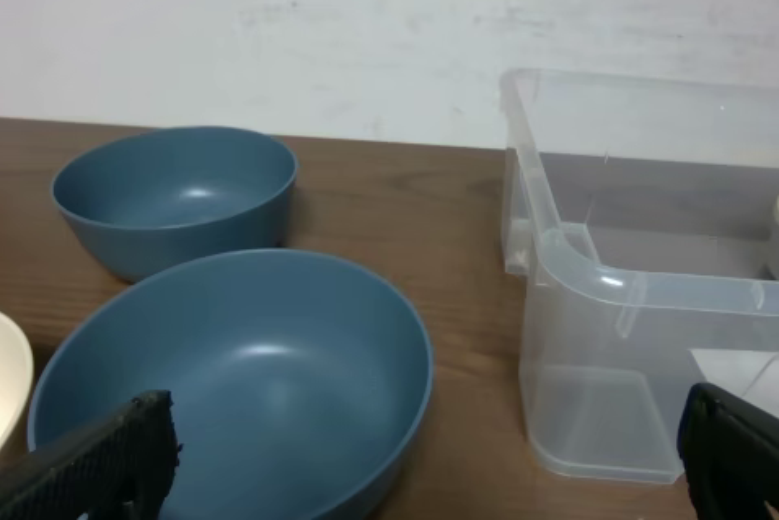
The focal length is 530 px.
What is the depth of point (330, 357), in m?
0.32
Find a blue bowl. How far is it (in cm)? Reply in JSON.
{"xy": [173, 196], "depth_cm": 46.1}
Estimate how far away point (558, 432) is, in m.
0.25
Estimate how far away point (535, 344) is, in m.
0.25
